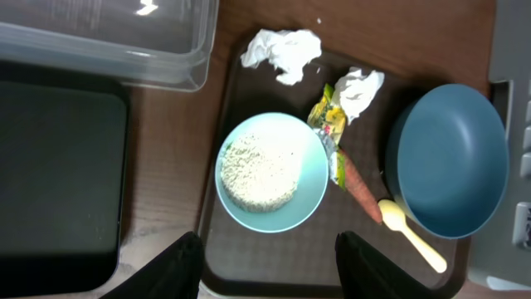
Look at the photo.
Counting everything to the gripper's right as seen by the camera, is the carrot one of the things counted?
yes
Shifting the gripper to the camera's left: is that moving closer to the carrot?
no
